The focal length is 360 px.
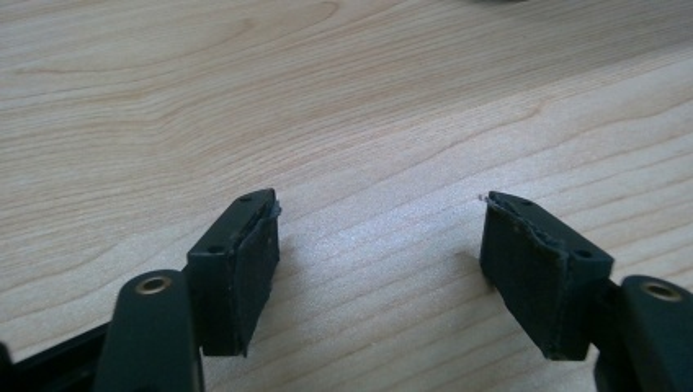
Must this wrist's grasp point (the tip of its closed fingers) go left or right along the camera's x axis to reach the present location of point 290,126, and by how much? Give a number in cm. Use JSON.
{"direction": "left", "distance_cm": 3.1}

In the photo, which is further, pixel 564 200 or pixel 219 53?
pixel 219 53

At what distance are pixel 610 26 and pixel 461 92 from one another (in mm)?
88

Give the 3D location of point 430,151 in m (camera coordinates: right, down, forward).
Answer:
(0.030, -0.016, 0.129)

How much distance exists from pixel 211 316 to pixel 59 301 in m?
0.07

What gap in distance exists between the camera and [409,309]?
0.10 metres

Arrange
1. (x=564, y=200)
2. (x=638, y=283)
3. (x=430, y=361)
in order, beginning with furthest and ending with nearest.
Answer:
(x=564, y=200) > (x=430, y=361) > (x=638, y=283)

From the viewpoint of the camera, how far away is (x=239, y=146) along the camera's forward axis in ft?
0.43

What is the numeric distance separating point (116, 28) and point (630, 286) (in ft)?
0.68

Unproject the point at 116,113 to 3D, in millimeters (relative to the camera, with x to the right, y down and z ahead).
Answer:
(-90, -32, 137)

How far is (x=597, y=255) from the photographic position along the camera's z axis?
0.06 metres

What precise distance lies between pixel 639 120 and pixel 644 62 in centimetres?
3.6

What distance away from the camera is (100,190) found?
0.393 feet

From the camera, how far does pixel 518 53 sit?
6.14 inches

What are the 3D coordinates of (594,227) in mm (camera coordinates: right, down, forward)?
(80, 10, 114)

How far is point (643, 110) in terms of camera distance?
13.9cm

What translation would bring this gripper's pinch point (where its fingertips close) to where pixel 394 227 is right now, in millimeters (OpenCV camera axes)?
(6, 3, 0)

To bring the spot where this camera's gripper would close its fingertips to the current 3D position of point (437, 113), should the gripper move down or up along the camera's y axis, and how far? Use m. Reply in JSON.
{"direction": "up", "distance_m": 0.040}

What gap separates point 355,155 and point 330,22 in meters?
0.08

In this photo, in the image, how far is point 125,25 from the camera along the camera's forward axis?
0.16 meters

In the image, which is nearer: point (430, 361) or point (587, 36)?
point (430, 361)

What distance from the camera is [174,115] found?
13.7 cm

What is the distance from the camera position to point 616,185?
0.12 metres

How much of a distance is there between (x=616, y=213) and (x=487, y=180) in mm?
43

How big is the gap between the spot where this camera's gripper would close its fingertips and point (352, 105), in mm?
51

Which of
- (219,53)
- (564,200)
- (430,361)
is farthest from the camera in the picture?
(219,53)

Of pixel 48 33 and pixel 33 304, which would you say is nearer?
pixel 33 304
